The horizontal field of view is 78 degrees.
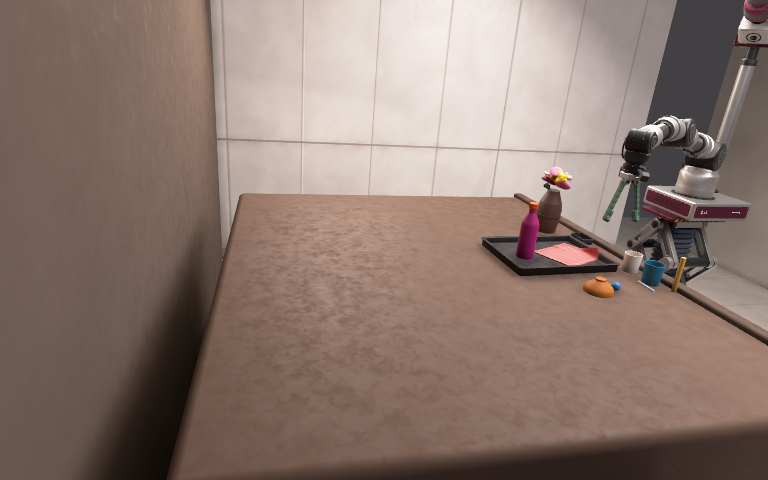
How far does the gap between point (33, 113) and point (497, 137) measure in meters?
3.268

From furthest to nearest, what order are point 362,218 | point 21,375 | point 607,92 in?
point 607,92
point 362,218
point 21,375

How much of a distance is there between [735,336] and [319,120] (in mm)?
2683

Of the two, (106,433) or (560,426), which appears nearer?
(560,426)

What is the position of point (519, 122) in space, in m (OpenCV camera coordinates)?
(1.035, -0.897, 3.659)

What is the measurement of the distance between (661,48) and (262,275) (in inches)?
144.18

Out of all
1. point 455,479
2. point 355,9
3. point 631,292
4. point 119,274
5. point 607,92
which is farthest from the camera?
point 607,92

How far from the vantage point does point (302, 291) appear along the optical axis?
1.490 meters

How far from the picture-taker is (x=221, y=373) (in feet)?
3.546

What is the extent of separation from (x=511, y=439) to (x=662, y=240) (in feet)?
5.217

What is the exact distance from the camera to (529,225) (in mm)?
1814

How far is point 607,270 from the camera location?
1.813m

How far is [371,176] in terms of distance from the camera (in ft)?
11.700

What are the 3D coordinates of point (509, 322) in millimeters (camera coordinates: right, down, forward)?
(366, 241, 1399)

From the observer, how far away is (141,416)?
141.2cm

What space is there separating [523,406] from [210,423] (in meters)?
0.654

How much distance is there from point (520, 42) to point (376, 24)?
106.0 centimetres

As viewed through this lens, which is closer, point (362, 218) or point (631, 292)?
point (631, 292)

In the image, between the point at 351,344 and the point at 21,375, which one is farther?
the point at 351,344

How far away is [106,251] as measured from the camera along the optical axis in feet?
3.702

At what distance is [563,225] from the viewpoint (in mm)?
2359

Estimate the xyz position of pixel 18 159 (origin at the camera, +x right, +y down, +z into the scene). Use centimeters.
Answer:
(-56.8, -12.5, 74.5)

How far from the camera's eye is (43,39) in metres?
0.828
